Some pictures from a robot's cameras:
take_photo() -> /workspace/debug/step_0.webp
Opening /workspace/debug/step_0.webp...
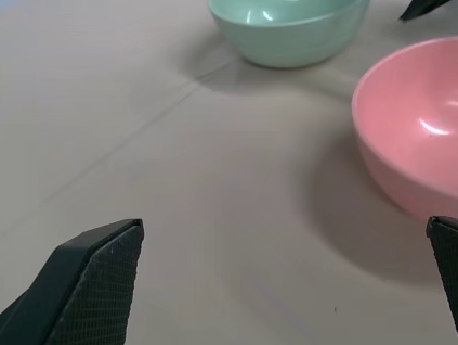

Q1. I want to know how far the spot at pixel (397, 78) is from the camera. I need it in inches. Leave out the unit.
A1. 9.9

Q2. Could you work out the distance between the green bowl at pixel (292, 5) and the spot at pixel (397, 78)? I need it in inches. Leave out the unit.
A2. 7.3

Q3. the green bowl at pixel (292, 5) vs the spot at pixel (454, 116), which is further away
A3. green bowl at pixel (292, 5)

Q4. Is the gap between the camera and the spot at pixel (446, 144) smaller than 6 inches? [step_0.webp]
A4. No.

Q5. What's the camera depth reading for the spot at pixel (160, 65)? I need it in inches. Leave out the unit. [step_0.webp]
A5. 15.6

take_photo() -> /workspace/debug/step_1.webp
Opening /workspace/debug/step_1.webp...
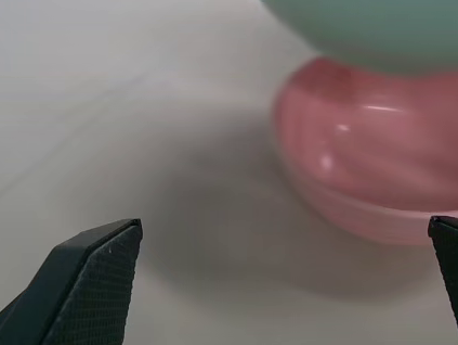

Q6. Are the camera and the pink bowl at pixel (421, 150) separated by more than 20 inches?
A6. No.

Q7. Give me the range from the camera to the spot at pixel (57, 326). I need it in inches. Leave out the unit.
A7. 2.4

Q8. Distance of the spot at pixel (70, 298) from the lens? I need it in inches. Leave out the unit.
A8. 2.6

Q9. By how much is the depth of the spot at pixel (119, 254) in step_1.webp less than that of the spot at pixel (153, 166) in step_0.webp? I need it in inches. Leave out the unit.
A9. 8.3

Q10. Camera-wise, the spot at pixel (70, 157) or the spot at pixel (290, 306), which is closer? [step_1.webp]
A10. spot at pixel (290, 306)

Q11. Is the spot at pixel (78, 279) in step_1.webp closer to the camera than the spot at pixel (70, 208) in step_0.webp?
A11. Yes.

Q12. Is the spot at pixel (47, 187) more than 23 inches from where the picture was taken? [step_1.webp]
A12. No.

